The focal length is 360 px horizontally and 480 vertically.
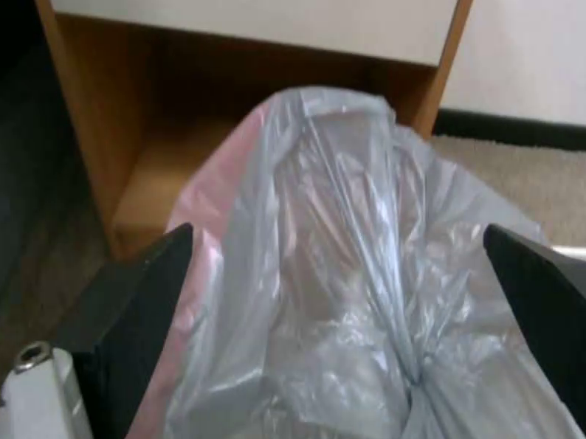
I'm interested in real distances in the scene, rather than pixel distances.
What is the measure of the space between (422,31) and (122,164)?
0.40 meters

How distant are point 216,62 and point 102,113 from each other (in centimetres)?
27.3

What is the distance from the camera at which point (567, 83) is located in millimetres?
712

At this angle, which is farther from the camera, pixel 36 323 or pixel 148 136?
pixel 148 136

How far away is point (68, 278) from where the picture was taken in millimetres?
497

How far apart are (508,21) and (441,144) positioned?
210 millimetres

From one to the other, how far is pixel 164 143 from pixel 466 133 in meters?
0.62

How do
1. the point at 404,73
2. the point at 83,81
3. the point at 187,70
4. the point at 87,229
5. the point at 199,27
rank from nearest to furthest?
the point at 199,27 → the point at 83,81 → the point at 404,73 → the point at 87,229 → the point at 187,70

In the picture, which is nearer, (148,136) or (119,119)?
(119,119)

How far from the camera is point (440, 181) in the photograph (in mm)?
207

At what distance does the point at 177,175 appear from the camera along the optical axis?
535 mm

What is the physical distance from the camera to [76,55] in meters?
0.37

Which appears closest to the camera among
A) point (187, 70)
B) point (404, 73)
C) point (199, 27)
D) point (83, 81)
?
point (199, 27)

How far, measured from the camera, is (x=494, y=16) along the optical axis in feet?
2.12

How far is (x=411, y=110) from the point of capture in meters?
0.42

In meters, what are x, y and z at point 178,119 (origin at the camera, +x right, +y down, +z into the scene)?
(-0.189, -0.125, 0.604)

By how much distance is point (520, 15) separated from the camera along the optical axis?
2.110 feet

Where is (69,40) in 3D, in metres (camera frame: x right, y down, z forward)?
(-0.219, -0.131, 0.359)

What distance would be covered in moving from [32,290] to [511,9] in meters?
0.84

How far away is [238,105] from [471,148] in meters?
0.51

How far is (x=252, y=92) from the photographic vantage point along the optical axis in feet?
2.18

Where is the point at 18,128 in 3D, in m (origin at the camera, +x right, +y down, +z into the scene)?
(-0.361, -0.089, 0.481)
